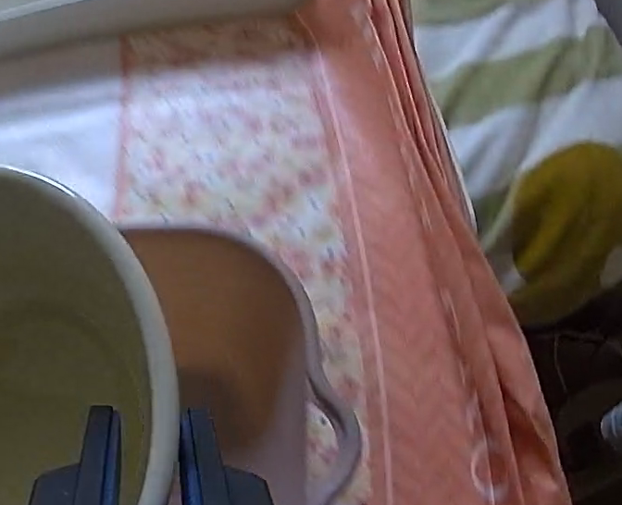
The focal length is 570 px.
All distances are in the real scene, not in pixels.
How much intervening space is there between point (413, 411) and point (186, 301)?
0.097 metres

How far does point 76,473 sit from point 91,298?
5.1 cm

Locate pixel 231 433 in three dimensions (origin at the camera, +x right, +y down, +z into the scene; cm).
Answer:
(-2.8, 6.8, 20.5)

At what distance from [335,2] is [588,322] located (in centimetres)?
46.5

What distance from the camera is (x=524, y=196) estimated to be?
476 mm

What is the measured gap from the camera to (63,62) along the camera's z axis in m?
0.306

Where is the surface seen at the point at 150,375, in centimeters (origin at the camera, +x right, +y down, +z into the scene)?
(-2.7, 2.1, 9.3)

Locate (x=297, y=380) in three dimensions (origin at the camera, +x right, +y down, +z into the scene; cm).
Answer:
(-0.3, 3.7, 16.6)

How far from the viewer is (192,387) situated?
0.213m

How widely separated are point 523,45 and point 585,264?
22.4 cm

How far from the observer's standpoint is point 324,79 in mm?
298

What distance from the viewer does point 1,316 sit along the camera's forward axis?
0.136 meters

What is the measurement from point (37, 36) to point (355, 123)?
0.197 meters

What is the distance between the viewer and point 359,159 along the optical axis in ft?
0.887

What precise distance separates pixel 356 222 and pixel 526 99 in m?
0.342

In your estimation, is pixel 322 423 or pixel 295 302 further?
pixel 322 423

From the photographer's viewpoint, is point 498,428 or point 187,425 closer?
point 187,425

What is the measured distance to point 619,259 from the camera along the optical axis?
1.585ft

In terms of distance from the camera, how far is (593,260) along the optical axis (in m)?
0.476

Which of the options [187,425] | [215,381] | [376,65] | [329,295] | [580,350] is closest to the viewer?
[187,425]

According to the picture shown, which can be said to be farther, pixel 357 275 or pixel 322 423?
pixel 357 275

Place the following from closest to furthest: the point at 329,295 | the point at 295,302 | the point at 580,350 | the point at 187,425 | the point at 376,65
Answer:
the point at 187,425
the point at 295,302
the point at 329,295
the point at 376,65
the point at 580,350

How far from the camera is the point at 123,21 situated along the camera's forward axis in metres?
0.305
